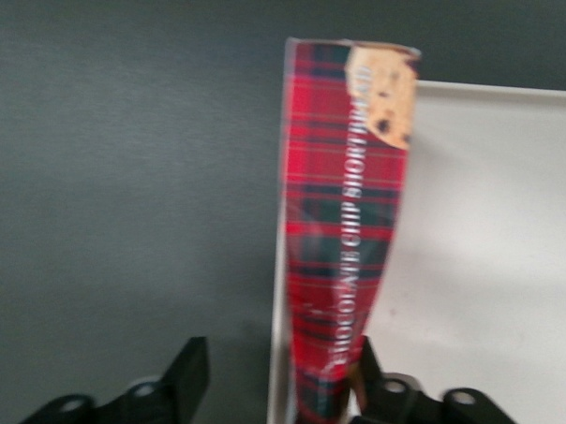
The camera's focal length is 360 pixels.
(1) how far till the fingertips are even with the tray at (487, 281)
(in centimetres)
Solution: 4.9 centimetres.
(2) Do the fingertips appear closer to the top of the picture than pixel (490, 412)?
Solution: Yep.
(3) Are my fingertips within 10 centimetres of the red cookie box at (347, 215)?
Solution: Yep.
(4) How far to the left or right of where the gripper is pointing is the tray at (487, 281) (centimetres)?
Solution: 12.0 centimetres to the right.
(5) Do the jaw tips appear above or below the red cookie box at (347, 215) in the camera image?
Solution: Below.
